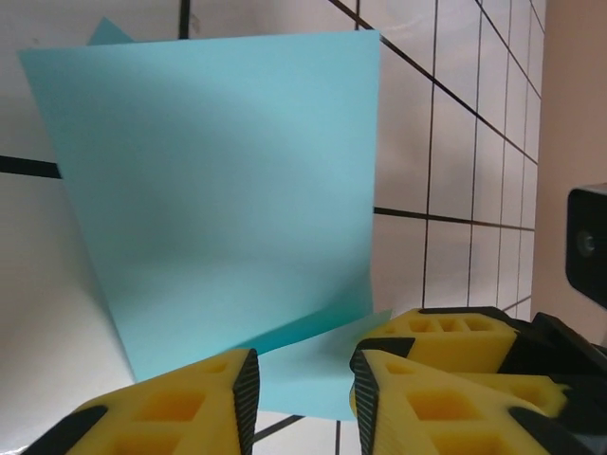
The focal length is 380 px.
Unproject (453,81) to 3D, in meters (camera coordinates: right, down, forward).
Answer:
(0.124, -0.120, 0.303)

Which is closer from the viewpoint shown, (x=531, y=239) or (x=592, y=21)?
(x=531, y=239)

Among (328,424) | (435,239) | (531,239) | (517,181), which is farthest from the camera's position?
(531,239)

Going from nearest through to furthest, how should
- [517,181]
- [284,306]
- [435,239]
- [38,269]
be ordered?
[38,269], [284,306], [435,239], [517,181]

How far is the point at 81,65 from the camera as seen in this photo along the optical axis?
0.09 meters

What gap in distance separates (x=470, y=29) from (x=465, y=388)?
351 millimetres

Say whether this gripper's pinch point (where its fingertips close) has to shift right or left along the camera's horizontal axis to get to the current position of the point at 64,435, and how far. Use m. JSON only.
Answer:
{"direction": "left", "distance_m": 0.038}

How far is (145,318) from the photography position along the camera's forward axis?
11.6 cm

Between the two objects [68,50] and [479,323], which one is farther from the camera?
[479,323]

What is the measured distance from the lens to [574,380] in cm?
12.1

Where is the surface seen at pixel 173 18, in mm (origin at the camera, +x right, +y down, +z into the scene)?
(-42, -69, 121)

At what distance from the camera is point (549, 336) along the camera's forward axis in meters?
0.15

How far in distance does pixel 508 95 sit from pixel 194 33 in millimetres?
421

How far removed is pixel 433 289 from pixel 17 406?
0.26 m

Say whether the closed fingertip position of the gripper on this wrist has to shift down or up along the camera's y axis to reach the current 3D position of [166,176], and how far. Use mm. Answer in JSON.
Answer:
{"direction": "up", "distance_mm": 50}

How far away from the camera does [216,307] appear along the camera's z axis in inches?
5.13

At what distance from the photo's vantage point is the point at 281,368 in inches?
6.00

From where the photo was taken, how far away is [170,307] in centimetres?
12.0

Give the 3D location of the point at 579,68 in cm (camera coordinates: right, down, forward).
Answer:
(44.7, -25.9, 59.7)

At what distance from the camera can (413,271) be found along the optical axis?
26.1 cm

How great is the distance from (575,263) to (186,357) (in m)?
0.15

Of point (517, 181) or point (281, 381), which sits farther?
point (517, 181)

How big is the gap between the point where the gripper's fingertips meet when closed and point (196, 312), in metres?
0.05

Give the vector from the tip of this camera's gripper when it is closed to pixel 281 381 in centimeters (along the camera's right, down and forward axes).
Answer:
(-1.0, 2.9, 6.1)

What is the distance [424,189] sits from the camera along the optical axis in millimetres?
267

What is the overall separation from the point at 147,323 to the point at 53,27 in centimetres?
8.6

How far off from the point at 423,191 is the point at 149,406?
23.6 cm
